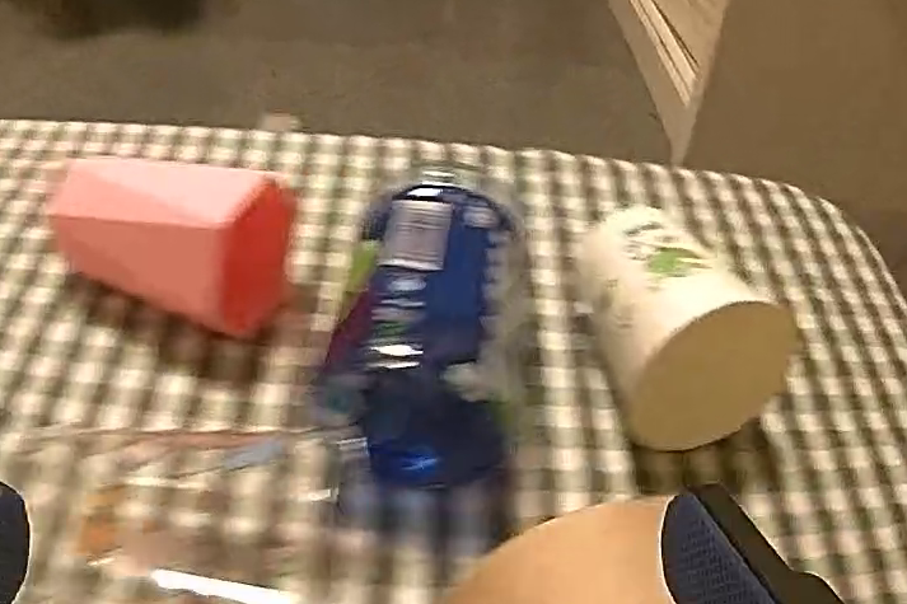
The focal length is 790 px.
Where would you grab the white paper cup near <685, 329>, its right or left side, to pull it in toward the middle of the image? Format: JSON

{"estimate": "left"}

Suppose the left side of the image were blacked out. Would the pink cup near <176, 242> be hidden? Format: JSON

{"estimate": "yes"}

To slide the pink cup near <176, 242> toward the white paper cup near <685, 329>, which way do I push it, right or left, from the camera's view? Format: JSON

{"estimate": "right"}

